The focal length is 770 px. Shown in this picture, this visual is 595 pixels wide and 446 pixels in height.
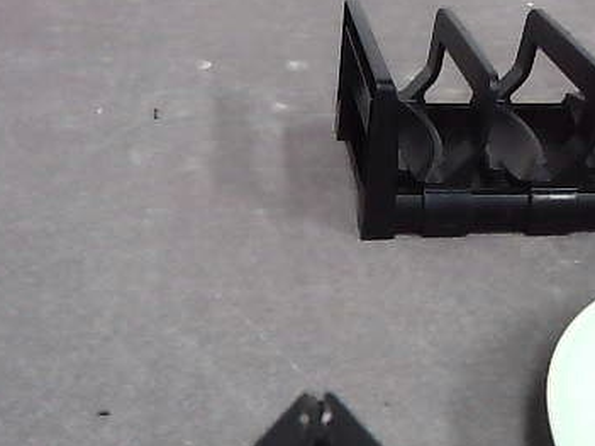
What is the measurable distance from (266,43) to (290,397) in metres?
0.360

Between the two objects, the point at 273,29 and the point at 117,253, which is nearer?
the point at 117,253

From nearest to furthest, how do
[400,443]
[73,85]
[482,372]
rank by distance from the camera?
[400,443], [482,372], [73,85]

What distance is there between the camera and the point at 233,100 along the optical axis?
49.2 cm

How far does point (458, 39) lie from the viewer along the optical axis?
39.3 centimetres

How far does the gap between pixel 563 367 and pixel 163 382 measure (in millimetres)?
144

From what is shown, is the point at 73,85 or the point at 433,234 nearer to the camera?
the point at 433,234

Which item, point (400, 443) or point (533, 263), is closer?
point (400, 443)

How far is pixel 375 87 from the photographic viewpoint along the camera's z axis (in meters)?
0.334

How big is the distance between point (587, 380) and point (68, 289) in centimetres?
20.9

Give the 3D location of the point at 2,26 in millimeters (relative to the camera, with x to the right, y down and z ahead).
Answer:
(-217, -145, 585)

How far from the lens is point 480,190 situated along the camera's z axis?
0.367 m

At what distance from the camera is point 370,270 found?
34.5cm

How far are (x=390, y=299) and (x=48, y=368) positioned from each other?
5.54 inches

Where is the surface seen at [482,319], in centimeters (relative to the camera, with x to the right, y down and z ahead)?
(7.7, 4.1, 31.9)

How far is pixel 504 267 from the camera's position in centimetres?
35.1

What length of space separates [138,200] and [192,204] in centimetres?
2.7

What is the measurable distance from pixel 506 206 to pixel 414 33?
28.4 cm

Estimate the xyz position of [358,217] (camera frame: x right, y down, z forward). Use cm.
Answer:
(3.0, -0.2, 37.7)

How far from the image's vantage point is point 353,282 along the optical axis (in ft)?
1.106

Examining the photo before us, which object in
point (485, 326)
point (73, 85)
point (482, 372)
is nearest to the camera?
point (482, 372)

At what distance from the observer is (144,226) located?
1.209 ft

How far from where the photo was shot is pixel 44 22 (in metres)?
0.593
